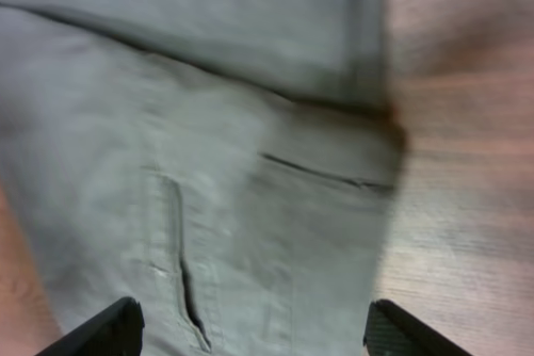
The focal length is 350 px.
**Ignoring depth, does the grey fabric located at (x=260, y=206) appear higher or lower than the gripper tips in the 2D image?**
Higher

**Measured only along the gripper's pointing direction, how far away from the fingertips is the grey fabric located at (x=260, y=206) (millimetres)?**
90 mm

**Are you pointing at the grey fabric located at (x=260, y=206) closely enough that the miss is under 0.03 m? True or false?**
True

